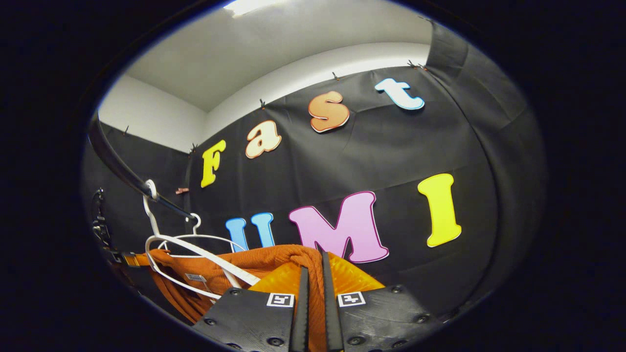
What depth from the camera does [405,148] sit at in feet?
1.684

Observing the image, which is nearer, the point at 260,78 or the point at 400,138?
the point at 400,138

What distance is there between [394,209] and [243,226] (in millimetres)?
658

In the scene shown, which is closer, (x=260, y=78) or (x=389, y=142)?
(x=389, y=142)

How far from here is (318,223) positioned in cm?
54.2

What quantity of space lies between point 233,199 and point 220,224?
19.4 centimetres

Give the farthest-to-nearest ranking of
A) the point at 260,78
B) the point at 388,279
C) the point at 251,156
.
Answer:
the point at 260,78 → the point at 251,156 → the point at 388,279

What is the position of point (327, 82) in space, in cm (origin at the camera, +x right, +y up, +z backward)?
(7.7, 65.1, -75.3)

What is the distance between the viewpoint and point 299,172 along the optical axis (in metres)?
0.642

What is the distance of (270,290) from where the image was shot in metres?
0.072

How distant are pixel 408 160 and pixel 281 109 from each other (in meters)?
0.723

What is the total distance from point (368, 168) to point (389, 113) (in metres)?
0.313

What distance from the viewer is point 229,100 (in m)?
1.809

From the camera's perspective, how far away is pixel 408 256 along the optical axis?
0.399 metres

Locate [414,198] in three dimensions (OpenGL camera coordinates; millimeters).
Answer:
(338, -71, -448)

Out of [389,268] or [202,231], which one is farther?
[202,231]

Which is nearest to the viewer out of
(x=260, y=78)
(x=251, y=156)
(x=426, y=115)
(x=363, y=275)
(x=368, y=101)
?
(x=363, y=275)

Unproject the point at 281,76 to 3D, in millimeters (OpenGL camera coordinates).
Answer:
(-423, 1518, -1553)

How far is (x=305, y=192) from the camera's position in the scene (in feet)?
1.984

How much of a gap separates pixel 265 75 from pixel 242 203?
2.133 metres

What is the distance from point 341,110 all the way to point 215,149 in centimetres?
86.3

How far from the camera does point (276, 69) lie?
1.644 m

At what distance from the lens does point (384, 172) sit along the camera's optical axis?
1.698 feet
